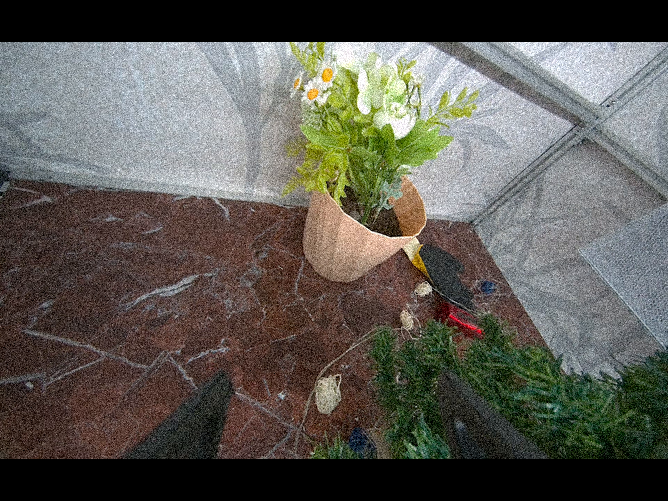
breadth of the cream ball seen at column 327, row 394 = 41 millimeters
